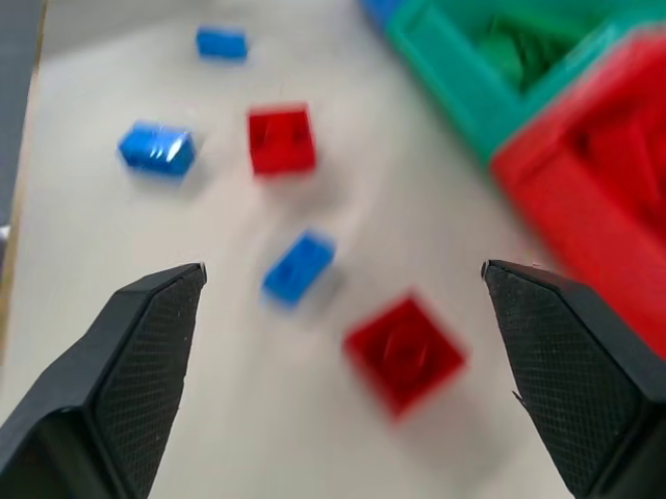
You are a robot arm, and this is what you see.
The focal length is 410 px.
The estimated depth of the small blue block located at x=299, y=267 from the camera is 7 inches.
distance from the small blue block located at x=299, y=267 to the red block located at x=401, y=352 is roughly 2 inches
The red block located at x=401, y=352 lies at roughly 5 inches from the camera.
